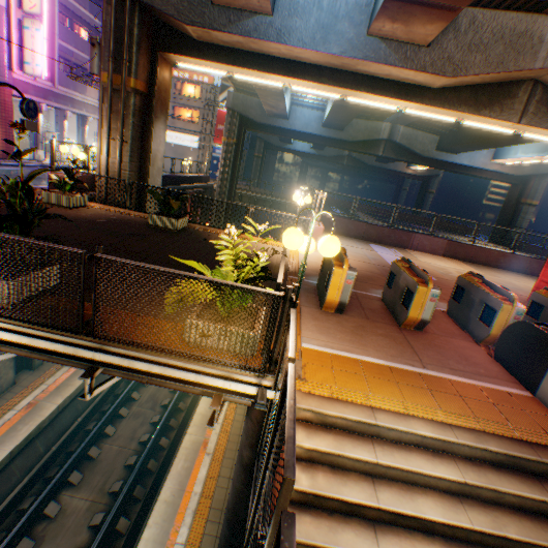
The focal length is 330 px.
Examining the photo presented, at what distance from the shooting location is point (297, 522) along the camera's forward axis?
3409 millimetres

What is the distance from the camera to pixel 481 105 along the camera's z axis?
13042 mm

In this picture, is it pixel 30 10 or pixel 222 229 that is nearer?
pixel 222 229

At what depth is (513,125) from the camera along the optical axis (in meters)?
13.4

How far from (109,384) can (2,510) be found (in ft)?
25.3

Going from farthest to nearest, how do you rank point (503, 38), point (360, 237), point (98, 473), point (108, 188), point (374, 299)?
point (360, 237) → point (108, 188) → point (503, 38) → point (98, 473) → point (374, 299)

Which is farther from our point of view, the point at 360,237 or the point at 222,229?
the point at 360,237

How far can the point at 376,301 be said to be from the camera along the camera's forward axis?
8.63m

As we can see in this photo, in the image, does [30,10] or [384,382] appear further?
[30,10]

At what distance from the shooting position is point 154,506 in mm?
9256

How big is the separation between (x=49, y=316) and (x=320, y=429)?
12.6ft

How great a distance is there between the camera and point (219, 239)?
11.8 meters

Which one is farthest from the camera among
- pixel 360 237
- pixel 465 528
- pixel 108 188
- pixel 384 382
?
pixel 360 237

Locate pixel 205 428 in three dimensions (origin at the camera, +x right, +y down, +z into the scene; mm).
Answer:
(-2420, 5424, 11511)

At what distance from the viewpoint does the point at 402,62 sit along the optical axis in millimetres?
11561

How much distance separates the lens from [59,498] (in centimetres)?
947

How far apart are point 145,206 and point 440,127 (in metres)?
27.7

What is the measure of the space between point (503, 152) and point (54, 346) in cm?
3744

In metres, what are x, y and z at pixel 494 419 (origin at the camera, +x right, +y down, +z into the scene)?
(3.06, 2.02, 4.63)

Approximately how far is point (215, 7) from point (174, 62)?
363 centimetres

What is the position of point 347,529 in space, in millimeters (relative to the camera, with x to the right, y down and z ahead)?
(771, 2680, 3450)

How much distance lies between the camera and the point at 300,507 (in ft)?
11.7

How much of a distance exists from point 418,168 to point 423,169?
1.52 m
